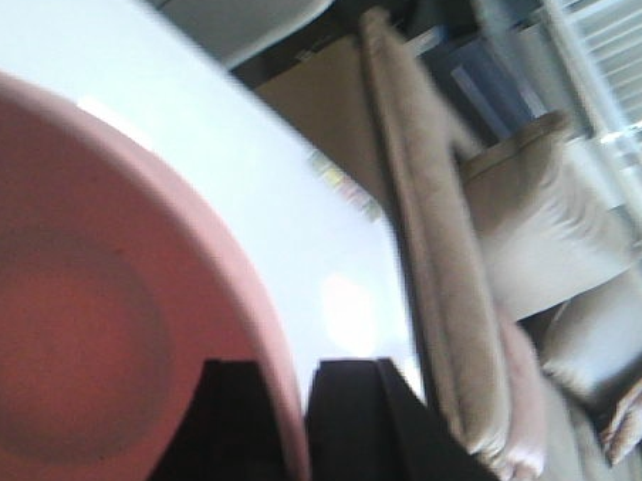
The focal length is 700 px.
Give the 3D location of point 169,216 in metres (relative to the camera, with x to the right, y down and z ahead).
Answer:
(-0.025, -0.004, 0.114)

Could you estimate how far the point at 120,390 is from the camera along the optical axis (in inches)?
6.92

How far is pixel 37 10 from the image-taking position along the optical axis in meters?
0.479

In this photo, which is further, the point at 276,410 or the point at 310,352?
the point at 310,352

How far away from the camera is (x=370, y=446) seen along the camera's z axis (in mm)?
99

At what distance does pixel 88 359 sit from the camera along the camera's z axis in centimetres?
17.5

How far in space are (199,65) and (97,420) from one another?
525 mm

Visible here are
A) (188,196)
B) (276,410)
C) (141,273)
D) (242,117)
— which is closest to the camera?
(276,410)

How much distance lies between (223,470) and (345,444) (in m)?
0.017

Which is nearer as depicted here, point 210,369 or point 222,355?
point 210,369

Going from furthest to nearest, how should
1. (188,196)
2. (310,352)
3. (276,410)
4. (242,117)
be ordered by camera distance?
1. (242,117)
2. (310,352)
3. (188,196)
4. (276,410)

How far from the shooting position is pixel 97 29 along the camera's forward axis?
532 mm

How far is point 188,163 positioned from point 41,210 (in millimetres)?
417

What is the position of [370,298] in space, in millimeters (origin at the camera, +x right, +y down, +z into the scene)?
(54, 65, 786)

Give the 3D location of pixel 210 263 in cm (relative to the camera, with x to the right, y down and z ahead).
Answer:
(-1.8, 0.4, 11.1)

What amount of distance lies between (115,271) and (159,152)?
1.278 ft

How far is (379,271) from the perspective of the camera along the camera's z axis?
844 millimetres

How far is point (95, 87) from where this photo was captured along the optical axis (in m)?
0.502

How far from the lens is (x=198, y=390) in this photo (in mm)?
111

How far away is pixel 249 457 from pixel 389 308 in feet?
2.412

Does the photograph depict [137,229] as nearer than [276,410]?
No

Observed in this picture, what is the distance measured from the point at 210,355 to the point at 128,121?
0.398m

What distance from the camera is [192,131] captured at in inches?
23.45
